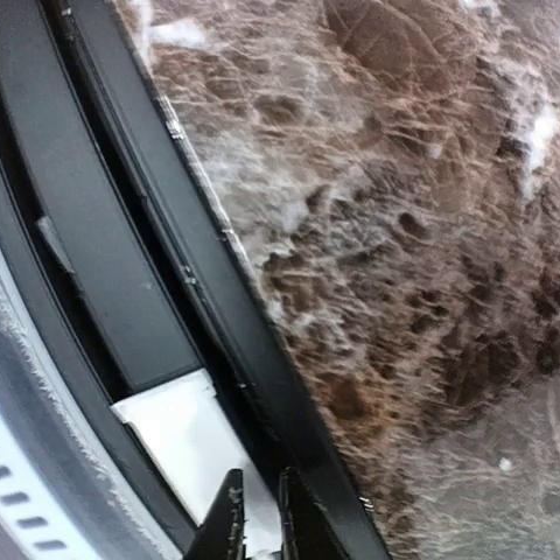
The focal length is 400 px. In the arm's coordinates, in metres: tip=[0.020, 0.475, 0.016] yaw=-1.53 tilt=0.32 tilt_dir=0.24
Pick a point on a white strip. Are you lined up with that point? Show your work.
White strip: at (184, 431)
Going straight down, the gripper lands at: (263, 477)
Error right in the image ≈ -0.020 m
Error up in the image ≈ 0.013 m
Image right, in the arm's axes = (cos(yaw), sin(yaw)) = (cos(-1.53), sin(-1.53)) = (0.041, -0.999)
Image up, in the arm's axes = (-sin(yaw), cos(yaw)) = (0.999, 0.041)
Move = error right × image right + error up × image up = -0.020 × (0.041, -0.999) + 0.013 × (0.999, 0.041) = (0.012, 0.021) m
Goal = tip + move = (0.020, 0.475) + (0.012, 0.021) = (0.032, 0.496) m
Distance to move = √(0.012² + 0.021²) = 0.024 m
Lined up (within 0.02 m)? 0.024 ≥ 0.02, so no
